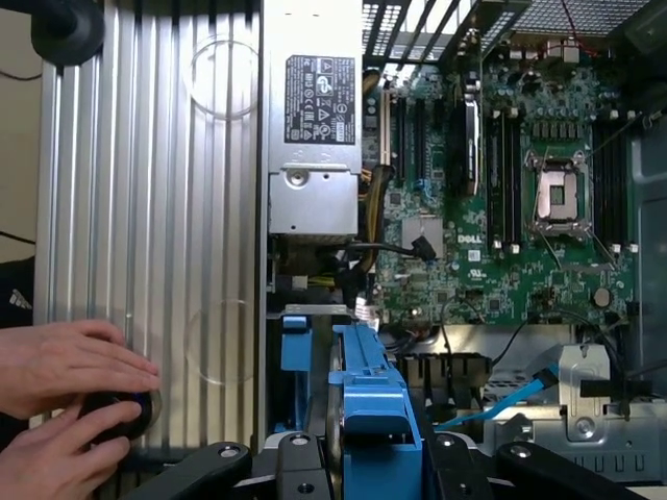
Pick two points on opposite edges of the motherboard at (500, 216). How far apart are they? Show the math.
Physical span ≈ 29.9 cm
Edges: (497, 54), (503, 324)
Apparent span = √((503 - 497)² + (324 - 54)²) = 270 px
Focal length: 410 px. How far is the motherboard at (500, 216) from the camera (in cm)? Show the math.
Distance from the camera = focal length × physical span / apparent span = 410 × 29.9 / 270 = 45.4 cm
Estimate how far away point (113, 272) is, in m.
0.45
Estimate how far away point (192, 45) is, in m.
0.46
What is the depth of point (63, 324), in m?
0.39
